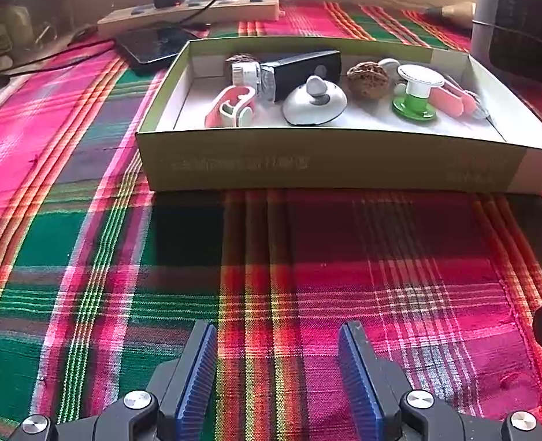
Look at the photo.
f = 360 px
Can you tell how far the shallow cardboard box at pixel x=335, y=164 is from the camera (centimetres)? 16.8 centimetres
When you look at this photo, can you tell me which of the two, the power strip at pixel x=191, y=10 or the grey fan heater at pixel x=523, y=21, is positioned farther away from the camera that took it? the power strip
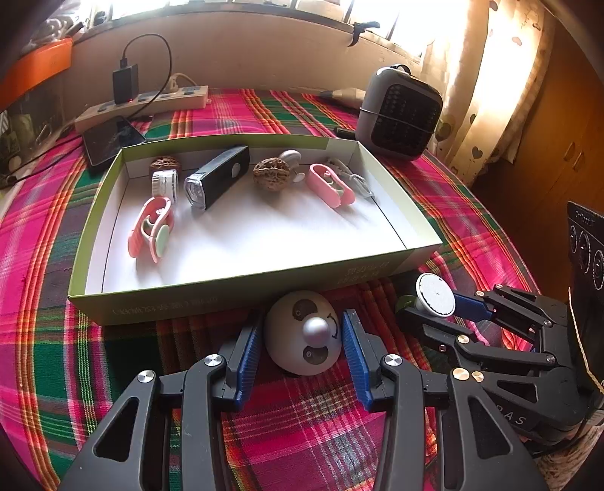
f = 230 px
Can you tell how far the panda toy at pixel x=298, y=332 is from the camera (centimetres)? 10.8 centimetres
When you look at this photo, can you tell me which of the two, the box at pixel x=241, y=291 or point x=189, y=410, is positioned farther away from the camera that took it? the box at pixel x=241, y=291
